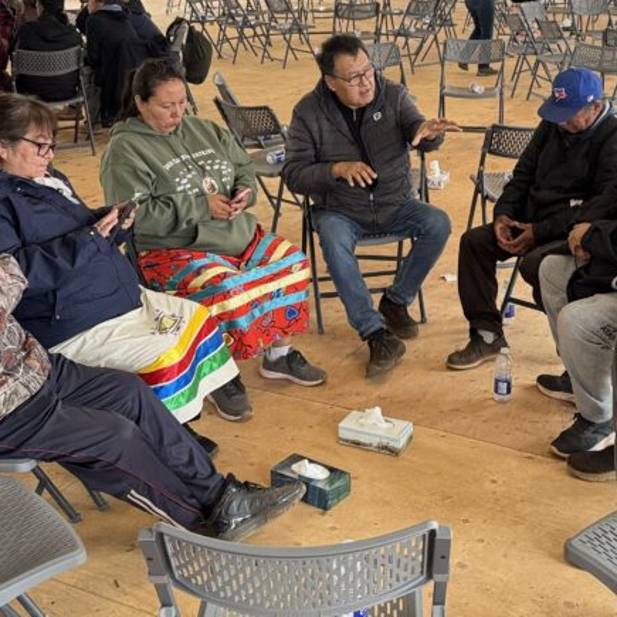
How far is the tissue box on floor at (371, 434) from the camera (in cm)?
326.4
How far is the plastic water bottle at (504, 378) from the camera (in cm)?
354.3
